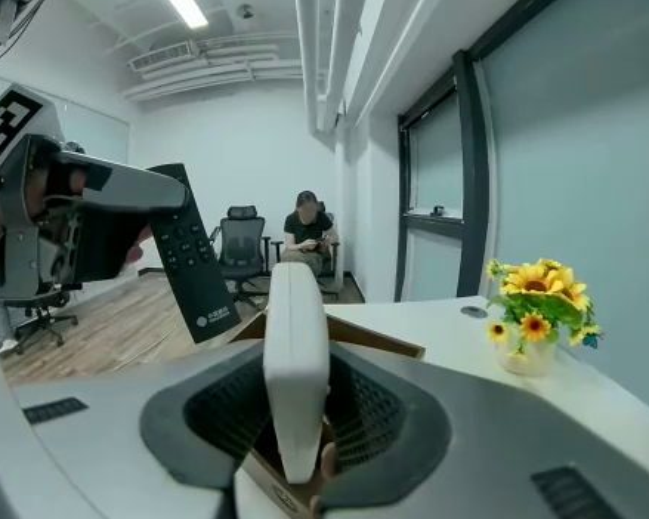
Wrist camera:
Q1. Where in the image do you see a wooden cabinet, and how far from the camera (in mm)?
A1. no wooden cabinet visible

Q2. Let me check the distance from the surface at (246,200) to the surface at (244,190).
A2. ~143 millimetres

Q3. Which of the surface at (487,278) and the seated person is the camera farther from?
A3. the seated person

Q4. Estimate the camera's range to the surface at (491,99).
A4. ~756 millimetres

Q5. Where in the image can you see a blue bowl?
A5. not in view

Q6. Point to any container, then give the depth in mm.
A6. (370,337), 252 millimetres

